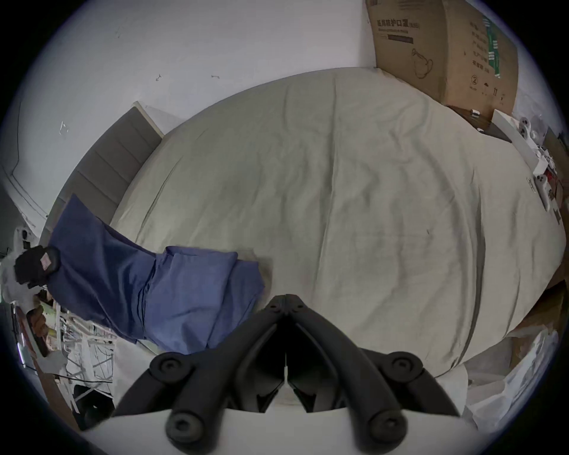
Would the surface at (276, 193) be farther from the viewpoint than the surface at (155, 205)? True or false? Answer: false
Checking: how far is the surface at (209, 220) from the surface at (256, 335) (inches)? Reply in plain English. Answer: Straight-line distance, the surface at (209, 220) to the surface at (256, 335): 9.9 inches.
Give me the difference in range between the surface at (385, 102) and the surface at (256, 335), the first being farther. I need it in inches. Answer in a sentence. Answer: The additional distance from the camera to the surface at (385, 102), beyond the surface at (256, 335), is 10.2 inches.
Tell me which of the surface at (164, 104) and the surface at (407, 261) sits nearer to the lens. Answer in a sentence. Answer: Between the surface at (407, 261) and the surface at (164, 104), the nearer to the camera turns out to be the surface at (407, 261).
